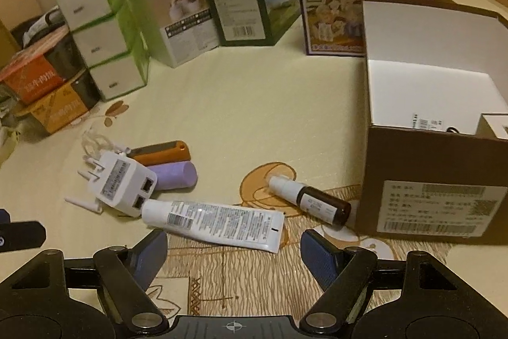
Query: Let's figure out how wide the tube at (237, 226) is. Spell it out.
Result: Four centimetres
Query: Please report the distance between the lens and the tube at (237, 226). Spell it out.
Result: Twenty-seven centimetres
